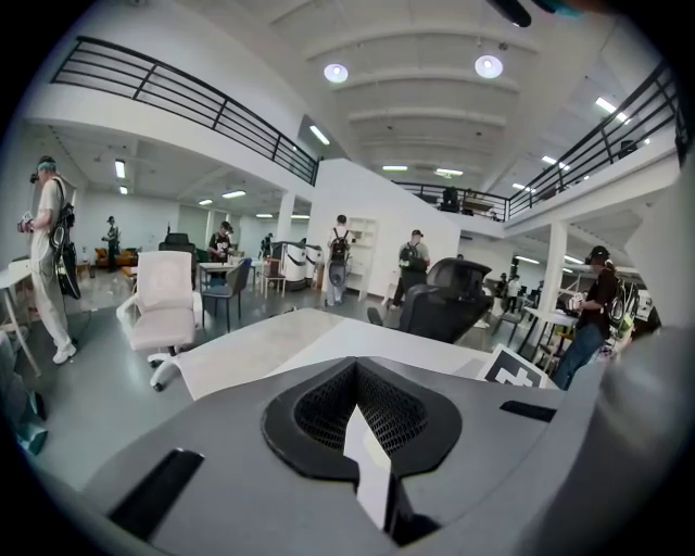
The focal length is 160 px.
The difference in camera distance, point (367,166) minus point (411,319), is 611 centimetres.
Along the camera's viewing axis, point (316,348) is 51 centimetres out.
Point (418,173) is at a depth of 683 centimetres.
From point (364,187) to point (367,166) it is 441 centimetres.
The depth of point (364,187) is 369 centimetres.
